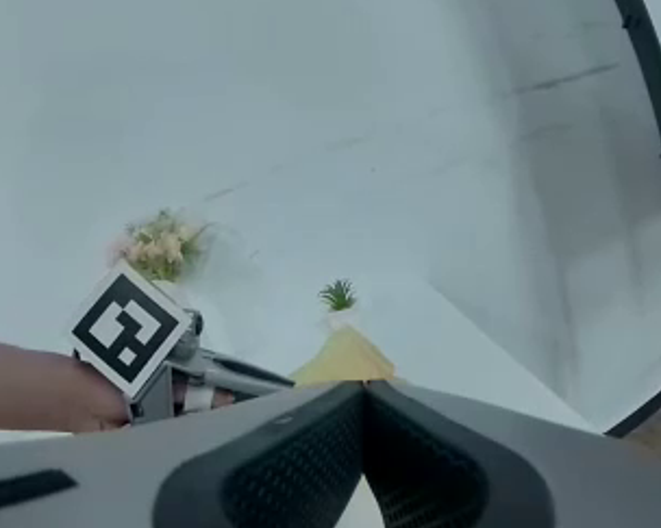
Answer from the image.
[INFO] measured depth of pixel (609,42): 542 millimetres
[INFO] pixel (116,122) depth from viewpoint: 593 millimetres
[INFO] pixel (75,233) depth value: 640 millimetres
[INFO] pixel (394,146) → pixel (116,122) length: 581 millimetres
[INFO] 3D dist pixel (440,233) to pixel (581,379): 588 millimetres
[INFO] pixel (440,233) camera depth: 639 millimetres
[INFO] camera range to pixel (394,146): 604 millimetres
